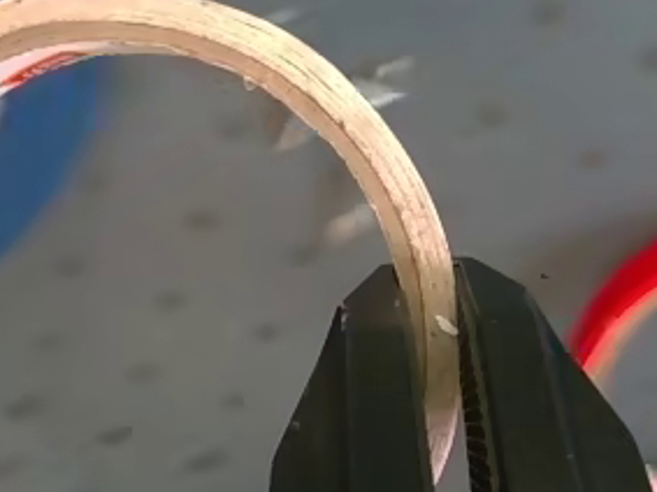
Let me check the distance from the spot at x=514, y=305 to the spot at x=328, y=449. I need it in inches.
1.2 in
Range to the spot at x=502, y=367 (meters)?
0.100 m
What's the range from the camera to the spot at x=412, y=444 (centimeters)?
9.0 cm
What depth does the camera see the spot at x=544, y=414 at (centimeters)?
9.2 cm
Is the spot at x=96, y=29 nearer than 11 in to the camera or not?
yes
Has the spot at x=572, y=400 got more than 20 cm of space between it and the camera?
no
